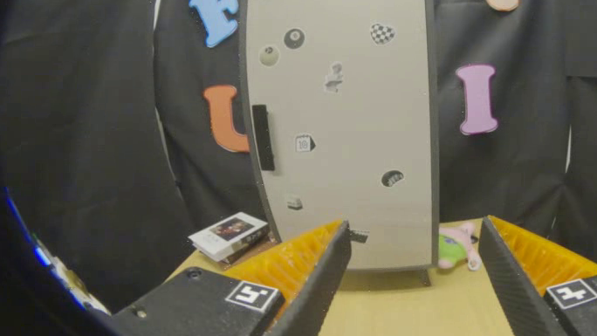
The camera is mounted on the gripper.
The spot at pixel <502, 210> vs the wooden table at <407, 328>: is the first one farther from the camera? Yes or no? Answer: Yes
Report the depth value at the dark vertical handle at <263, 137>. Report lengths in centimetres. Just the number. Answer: 61
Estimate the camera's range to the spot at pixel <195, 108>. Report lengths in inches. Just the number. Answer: 56
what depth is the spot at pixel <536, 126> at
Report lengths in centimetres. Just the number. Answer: 96
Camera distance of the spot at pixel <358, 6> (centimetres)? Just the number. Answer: 46
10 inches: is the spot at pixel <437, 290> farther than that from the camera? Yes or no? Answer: Yes
